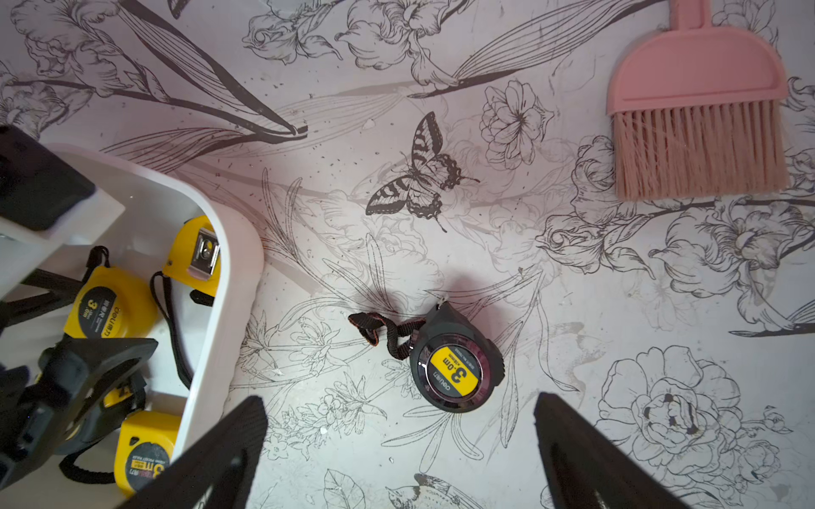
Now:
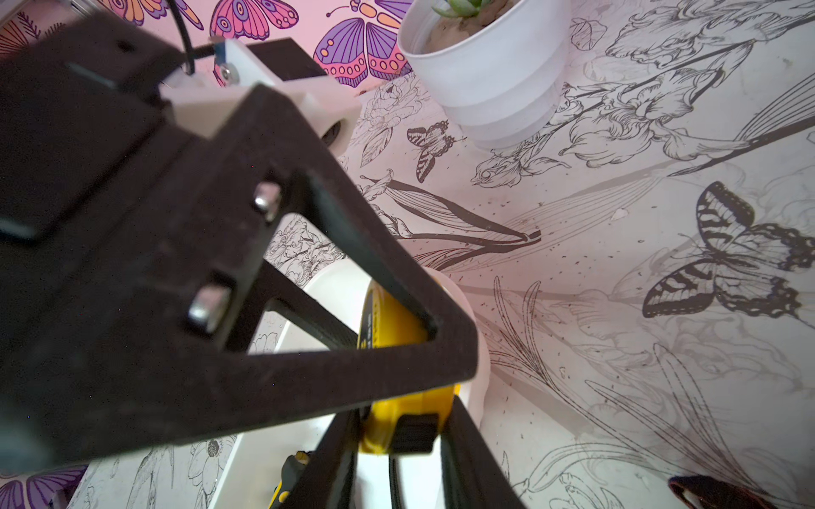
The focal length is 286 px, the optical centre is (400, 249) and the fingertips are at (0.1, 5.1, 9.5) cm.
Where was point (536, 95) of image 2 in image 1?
out of view
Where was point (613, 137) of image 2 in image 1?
[381, 36]
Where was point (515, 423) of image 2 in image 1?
[272, 291]
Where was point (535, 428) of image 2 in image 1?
[286, 292]
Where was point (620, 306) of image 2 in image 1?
[354, 205]
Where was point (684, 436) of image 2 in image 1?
[368, 288]
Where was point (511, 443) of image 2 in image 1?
[269, 303]
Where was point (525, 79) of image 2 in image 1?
out of view
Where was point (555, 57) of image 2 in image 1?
out of view
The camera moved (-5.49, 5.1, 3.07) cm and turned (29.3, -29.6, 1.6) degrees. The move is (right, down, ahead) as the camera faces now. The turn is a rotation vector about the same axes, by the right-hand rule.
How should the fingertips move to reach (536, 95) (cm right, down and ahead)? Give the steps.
In image 1: out of view, so can't triangulate
Depth by eye ≈ 22.6 cm
Right of the camera ≈ 10.8 cm
Down from the camera ≈ -11.3 cm
Offset = (right, down, depth) - fingertips = (10.8, -11.3, 22.6) - (0.1, 5.1, 9.5) = (10.7, -16.4, 13.1) cm
Is that point where the fingertips would close? no
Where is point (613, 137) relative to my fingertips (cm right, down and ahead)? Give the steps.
In image 1: (381, 36)
Lens distortion: small
Without the rotation = (381, 36) rotated by (-29.3, 29.6, -1.6) degrees = (525, 203)
Parallax in x = 525 - 613 = -88 px
Pixels from centre = 525 - 400 = 125 px
Depth = (focal length × move right - pixels from centre × move ahead) / parallax = (286 × (-5.49) - 125 × 3.07) / (-88) = (-1570.14 - 383.75) / (-88) = -1953.89 / (-88) = 22.2 cm
Right of the camera ≈ 16.6 cm
Down from the camera ≈ -8.1 cm
Offset = (right, down, depth) - fingertips = (16.6, -8.1, 22.2) - (0.1, 5.1, 9.5) = (16.5, -13.2, 12.7) cm
Is that point where the fingertips would close? no
